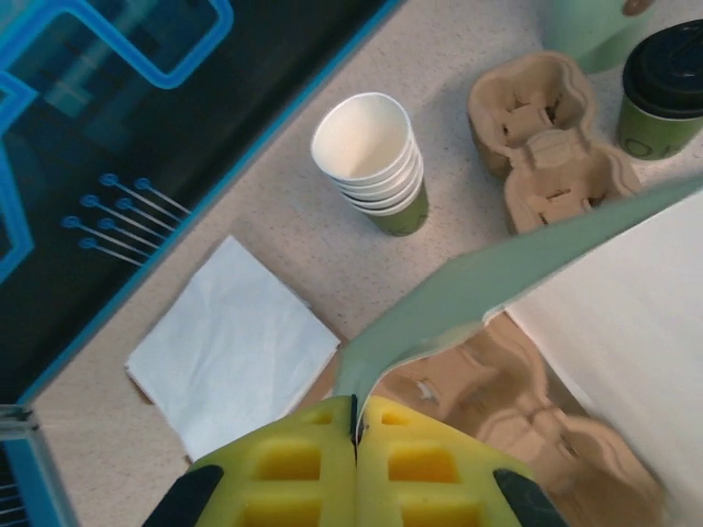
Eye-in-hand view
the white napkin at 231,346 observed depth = 48 cm
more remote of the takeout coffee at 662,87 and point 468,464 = the takeout coffee at 662,87
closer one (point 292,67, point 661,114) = point 661,114
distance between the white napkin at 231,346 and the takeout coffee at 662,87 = 48 cm
